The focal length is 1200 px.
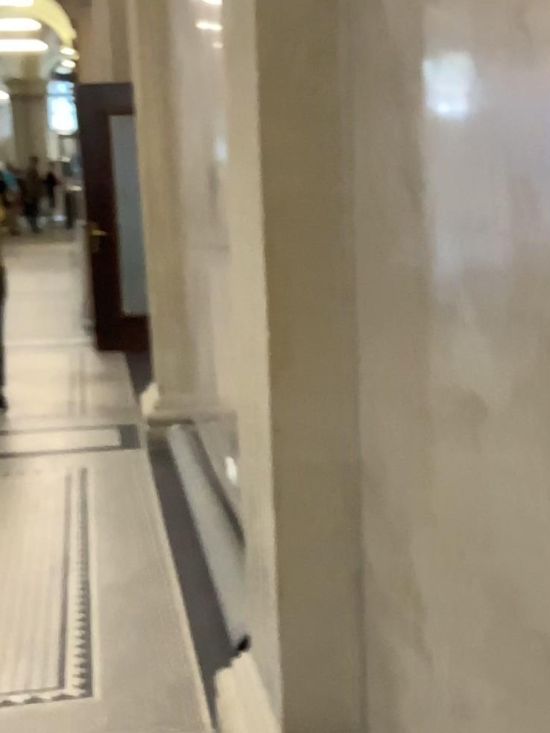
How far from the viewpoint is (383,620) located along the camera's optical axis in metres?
2.29

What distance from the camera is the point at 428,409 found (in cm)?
191

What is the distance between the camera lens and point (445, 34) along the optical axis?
1.74 m

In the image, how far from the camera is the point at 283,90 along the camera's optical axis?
2377 millimetres

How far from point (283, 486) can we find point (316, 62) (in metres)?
0.85

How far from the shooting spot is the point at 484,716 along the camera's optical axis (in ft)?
5.63

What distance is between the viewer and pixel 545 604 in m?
1.46

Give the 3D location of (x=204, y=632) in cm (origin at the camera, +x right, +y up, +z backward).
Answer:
(-23, -89, -397)

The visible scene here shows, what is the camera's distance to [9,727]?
131 inches

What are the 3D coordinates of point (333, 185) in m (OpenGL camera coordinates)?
(0.12, 0.36, -2.43)

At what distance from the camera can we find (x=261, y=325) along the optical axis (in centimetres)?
243

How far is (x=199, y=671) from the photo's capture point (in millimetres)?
3651

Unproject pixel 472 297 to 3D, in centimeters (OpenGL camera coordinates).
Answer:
(28, 10, -167)
